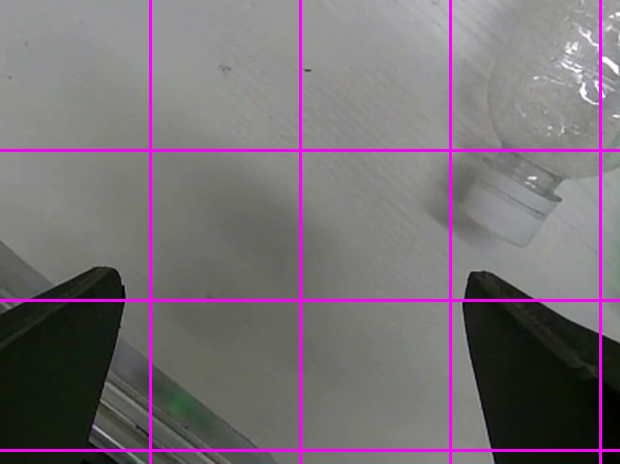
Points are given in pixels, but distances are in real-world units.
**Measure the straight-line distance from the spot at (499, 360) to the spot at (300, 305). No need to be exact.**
17 centimeters

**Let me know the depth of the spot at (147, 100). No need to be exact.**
27 centimeters

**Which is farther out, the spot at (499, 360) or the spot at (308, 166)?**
The spot at (308, 166)

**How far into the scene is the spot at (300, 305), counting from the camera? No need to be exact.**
29 centimeters

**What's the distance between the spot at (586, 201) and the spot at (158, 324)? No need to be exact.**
20 centimeters

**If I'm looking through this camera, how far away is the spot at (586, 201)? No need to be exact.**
26 centimeters

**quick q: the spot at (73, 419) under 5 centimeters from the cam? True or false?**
False

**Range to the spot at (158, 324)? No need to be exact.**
30 centimeters

